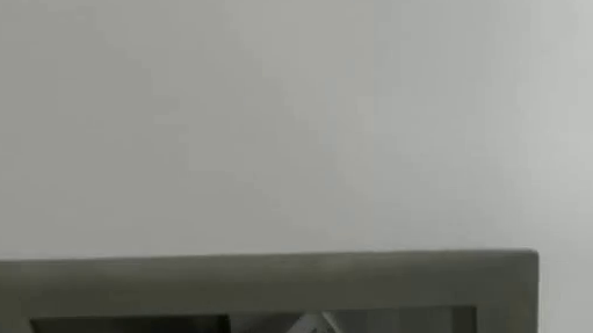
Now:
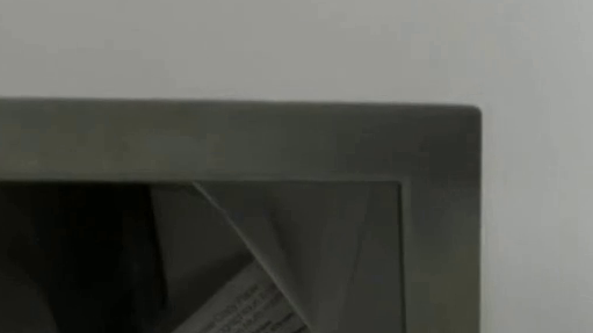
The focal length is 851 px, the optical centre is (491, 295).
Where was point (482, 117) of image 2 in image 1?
[539, 257]
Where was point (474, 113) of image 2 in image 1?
[533, 254]
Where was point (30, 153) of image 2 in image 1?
[193, 296]
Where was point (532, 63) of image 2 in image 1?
[576, 218]
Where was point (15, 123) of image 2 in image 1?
[182, 275]
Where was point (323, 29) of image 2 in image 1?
[417, 200]
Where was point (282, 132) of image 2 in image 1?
[385, 275]
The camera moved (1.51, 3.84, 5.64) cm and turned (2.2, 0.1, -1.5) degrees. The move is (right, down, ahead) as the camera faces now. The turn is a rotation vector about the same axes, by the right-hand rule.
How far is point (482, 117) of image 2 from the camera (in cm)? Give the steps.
In image 1: (539, 257)
Lens distortion: small
With the camera's turn undone = (539, 257) rotated by (-2.2, -0.1, 1.5) degrees = (538, 291)
Parallax in y = 291 - 117 = 174 px
Pixels from centre = 291 - 295 = -4 px
Depth = (focal length × move down - pixels from centre × move ahead) / parallax = (851 × 3.84 - (-4) × 5.64) / 174 = (3267.84 - (-22.56)) / 174 = 3290.4 / 174 = 18.9 cm
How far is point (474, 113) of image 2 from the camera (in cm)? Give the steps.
In image 1: (533, 254)
Lens distortion: small
With the camera's turn undone = (533, 254) rotated by (-2.2, -0.1, 1.5) degrees = (532, 288)
Parallax in y = 288 - 113 = 175 px
Pixels from centre = 288 - 295 = -7 px
Depth = (focal length × move down - pixels from centre × move ahead) / parallax = (851 × 3.84 - (-7) × 5.64) / 175 = (3267.84 - (-39.48)) / 175 = 3307.32 / 175 = 18.9 cm
